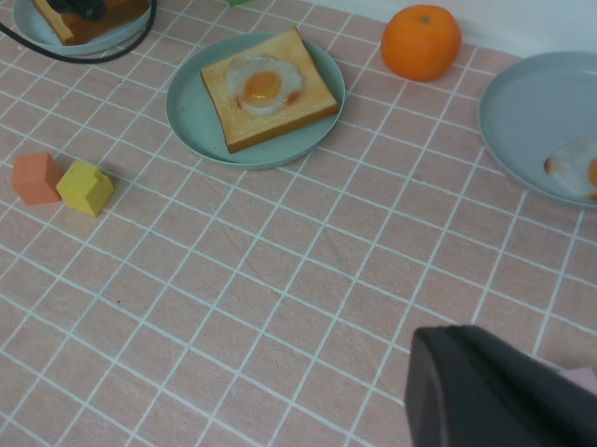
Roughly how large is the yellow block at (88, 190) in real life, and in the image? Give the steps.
Real size ≈ 4.6 cm
Edges: (64, 175), (106, 202)
Apparent size = √((106 − 64)² + (202 − 175)²) = 50 px
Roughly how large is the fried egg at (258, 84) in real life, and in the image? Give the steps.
Real size ≈ 7.7 cm
Edges: (227, 84), (302, 84)
Apparent size = 302 − 227 = 75 px
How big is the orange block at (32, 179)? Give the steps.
Real size ≈ 4.7 cm
Edges: (11, 182), (61, 176)
Apparent size = √((61 − 11)² + (182 − 176)²) = 50 px
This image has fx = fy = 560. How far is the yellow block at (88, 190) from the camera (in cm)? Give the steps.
Depth = focal length × real size / apparent size = 560 × 4.6 / 50 = 51.5 cm
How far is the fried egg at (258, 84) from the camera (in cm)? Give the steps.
Depth = focal length × real size / apparent size = 560 × 7.7 / 75 = 57.5 cm
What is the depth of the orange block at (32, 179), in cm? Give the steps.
Depth = focal length × real size / apparent size = 560 × 4.7 / 50 = 52.6 cm
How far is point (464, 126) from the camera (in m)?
0.554
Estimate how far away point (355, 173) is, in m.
0.542
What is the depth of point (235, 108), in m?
0.569
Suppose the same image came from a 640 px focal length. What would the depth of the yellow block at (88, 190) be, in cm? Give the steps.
Depth = focal length × real size / apparent size = 640 × 4.6 / 50 = 58.9 cm
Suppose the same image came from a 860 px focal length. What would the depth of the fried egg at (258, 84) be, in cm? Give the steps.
Depth = focal length × real size / apparent size = 860 × 7.7 / 75 = 88.3 cm
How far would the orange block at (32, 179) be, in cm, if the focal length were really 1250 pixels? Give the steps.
Depth = focal length × real size / apparent size = 1250 × 4.7 / 50 = 117.5 cm
